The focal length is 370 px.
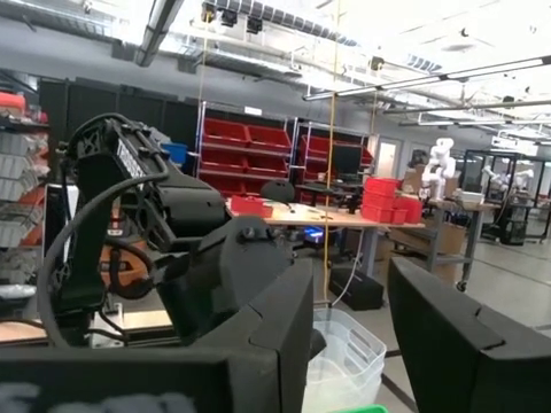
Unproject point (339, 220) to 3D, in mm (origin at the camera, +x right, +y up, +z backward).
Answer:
(482, -107, -2742)

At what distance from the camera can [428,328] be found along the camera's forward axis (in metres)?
0.073

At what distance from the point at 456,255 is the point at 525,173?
8.194 ft

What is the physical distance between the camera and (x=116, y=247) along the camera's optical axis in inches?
102.33

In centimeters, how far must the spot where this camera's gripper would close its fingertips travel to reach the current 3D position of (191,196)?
26.1

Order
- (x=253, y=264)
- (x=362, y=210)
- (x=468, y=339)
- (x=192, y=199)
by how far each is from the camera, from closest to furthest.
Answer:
1. (x=468, y=339)
2. (x=253, y=264)
3. (x=192, y=199)
4. (x=362, y=210)

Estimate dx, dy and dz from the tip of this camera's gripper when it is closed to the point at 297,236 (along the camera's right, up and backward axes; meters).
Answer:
(0.221, -0.297, -3.751)

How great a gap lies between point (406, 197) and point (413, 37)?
8.066 ft

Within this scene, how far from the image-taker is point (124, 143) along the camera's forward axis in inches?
16.92

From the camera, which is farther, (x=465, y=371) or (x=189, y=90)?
(x=189, y=90)

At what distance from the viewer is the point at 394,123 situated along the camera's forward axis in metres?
5.347

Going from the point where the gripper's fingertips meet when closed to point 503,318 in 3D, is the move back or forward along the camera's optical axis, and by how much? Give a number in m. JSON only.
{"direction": "back", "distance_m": 0.044}

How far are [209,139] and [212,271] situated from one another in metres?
4.129

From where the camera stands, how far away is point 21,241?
259.9 cm

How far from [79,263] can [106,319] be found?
16.5cm

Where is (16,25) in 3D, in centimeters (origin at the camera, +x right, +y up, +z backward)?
(-311.0, 218.9, -480.8)

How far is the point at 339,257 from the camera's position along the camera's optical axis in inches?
146.38

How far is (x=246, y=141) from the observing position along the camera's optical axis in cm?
437.9

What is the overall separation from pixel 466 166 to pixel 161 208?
557.2cm

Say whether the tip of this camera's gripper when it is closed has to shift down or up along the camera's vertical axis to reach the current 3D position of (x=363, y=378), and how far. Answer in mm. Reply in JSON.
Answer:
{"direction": "down", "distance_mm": 205}

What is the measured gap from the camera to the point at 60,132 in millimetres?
4159

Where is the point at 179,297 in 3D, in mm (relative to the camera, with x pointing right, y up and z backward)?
(-80, -77, -321)

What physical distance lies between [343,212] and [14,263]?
2360 mm

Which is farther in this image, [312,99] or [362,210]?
[312,99]

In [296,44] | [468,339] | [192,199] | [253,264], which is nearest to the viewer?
[468,339]

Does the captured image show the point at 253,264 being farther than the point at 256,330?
Yes

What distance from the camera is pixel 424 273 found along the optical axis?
8.9 cm
